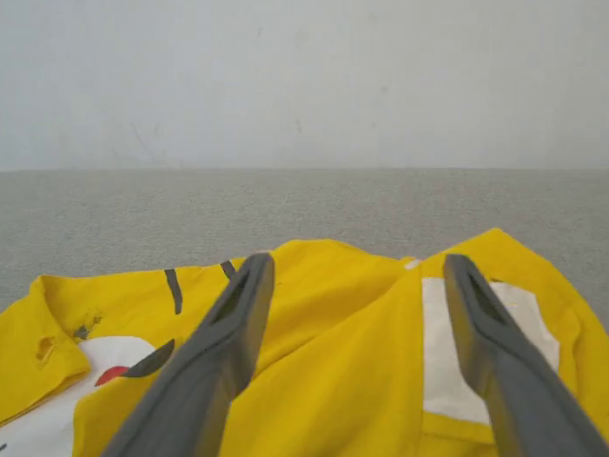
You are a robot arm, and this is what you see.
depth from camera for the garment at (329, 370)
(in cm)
19.6 centimetres

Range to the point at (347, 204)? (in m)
0.384 metres

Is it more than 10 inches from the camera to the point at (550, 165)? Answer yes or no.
yes

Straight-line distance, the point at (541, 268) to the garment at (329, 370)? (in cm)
11.0 centimetres

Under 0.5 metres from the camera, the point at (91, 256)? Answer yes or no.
yes

